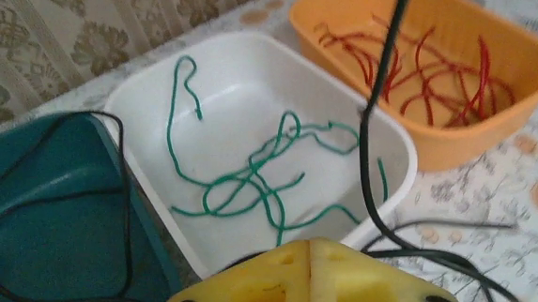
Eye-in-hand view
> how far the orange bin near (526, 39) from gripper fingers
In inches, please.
12.4 in
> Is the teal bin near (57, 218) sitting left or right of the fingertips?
Left
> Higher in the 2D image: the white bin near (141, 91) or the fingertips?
The white bin near (141, 91)
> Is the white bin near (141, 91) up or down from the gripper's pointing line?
Down
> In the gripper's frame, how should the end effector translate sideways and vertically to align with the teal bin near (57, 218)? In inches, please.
8.2 in to the left, then 5.2 in down
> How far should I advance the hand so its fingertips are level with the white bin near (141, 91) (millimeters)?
240 mm
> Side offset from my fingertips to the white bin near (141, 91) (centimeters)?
15.0 cm to the left
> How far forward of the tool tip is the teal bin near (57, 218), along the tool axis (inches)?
6.6 in
